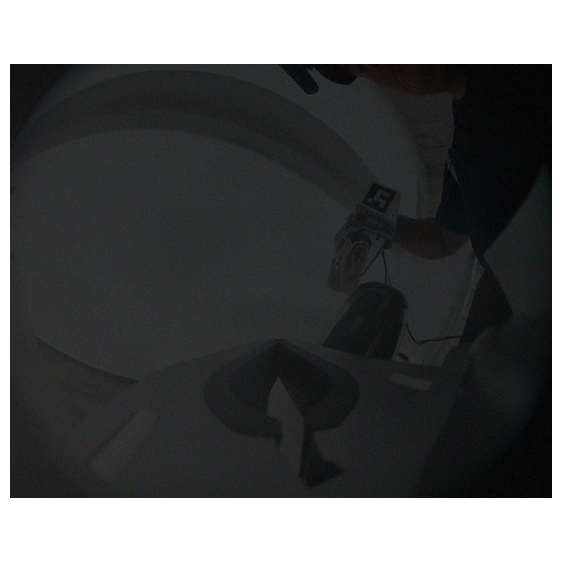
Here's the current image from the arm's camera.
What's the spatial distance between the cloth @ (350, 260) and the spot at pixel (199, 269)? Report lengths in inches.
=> About 17.8 inches
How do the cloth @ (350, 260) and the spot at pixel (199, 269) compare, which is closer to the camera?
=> The cloth @ (350, 260)
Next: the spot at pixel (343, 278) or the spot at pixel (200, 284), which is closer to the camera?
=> The spot at pixel (343, 278)
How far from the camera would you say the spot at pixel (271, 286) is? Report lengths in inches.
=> About 21.6 inches
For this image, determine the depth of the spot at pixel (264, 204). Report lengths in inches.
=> About 16.4 inches
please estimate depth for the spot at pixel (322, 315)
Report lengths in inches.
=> About 21.6 inches
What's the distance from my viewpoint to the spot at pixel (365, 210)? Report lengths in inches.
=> About 8.0 inches
